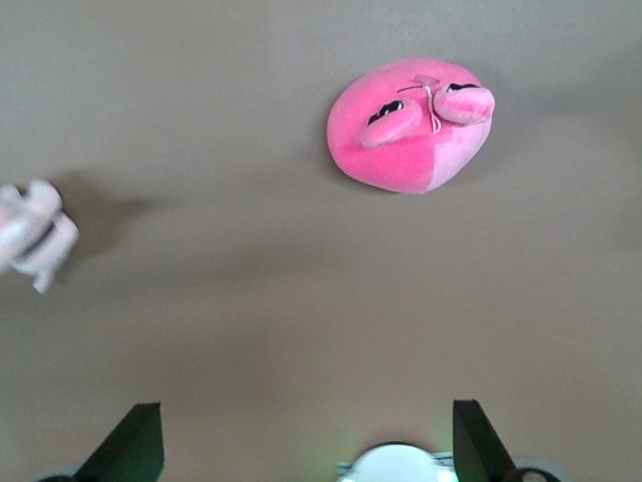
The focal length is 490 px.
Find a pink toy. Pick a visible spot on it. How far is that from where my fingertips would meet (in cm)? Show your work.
Where the fingertips would meet: at (308, 408), depth ≈ 16.4 cm
Pink toy: at (406, 125), depth ≈ 46.0 cm
Ahead = object depth - fingertip depth = 46.0 - 16.4 = 29.6 cm
Right of the fingertips ≈ 7.3 cm
Down from the fingertips ≈ -15.6 cm
Distance = √(ahead² + right² + down²) = √(29.6² + 7.3² + (-15.6)²) = 34.2 cm
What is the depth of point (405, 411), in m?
0.769
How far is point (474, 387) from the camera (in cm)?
75.6
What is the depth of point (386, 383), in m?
0.756
